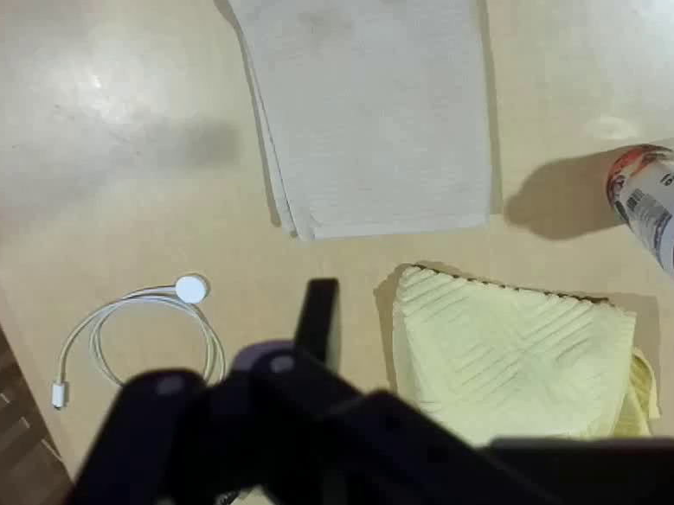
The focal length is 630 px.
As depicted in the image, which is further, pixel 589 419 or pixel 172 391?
pixel 589 419

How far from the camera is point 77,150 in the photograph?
56.9 cm

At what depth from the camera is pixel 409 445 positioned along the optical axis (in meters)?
0.086

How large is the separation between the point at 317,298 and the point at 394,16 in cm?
39.1

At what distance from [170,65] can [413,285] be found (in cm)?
27.0

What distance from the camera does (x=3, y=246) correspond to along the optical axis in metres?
0.616

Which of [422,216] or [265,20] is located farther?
[422,216]

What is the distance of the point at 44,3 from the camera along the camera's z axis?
52.6 centimetres

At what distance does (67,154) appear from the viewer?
22.51 inches

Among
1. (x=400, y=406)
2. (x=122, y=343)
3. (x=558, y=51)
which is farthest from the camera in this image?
(x=122, y=343)

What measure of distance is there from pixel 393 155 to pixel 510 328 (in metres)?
0.183

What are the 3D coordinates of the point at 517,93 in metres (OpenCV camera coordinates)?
(0.145, -0.127, 0.494)

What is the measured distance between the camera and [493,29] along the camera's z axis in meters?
0.479

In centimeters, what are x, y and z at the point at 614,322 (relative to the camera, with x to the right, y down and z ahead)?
(23.9, 6.1, 52.8)

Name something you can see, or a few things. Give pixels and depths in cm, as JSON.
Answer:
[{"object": "disc", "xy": [191, 289], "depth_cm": 60.4}, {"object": "folded white towel", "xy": [367, 94], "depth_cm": 50.6}]

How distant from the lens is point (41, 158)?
0.577m

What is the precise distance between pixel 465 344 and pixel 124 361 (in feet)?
1.103

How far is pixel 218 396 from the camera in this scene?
0.115m
